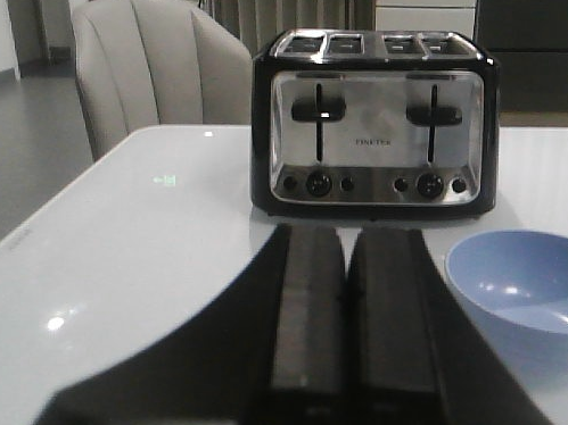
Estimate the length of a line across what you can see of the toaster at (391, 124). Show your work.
True size ≈ 24.9 cm
Edge pixels: (251, 122), (497, 126)
Size in the image = sqrt((497 - 251)^2 + (126 - 122)^2) = 246 px
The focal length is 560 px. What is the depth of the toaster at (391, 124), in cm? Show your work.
Distance from the camera = focal length * true size / size in the image = 560 * 24.9 / 246 = 56.7 cm
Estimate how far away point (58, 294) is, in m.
0.47
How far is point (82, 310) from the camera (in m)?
0.45
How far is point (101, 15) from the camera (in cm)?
142.2
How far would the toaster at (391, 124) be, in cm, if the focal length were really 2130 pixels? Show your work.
Distance from the camera = focal length * true size / size in the image = 2130 * 24.9 / 246 = 215.6 cm
